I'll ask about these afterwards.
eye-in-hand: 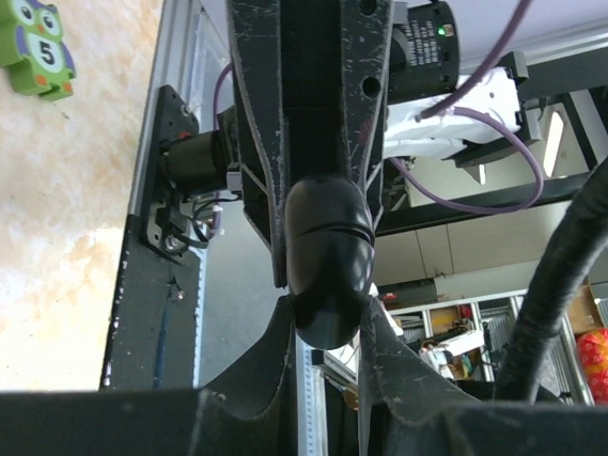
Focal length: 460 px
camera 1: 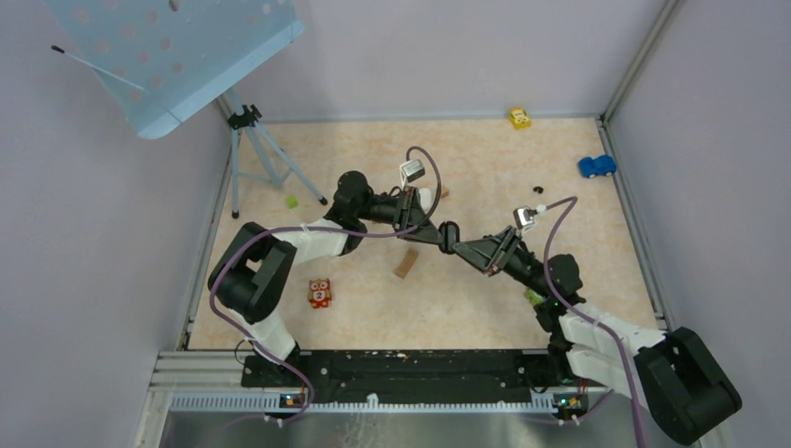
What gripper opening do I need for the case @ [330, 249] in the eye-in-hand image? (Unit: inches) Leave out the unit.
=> 0.9
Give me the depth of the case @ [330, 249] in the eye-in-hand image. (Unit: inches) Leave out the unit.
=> 4.6
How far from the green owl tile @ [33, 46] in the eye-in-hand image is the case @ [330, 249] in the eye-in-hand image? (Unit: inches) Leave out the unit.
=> 12.7
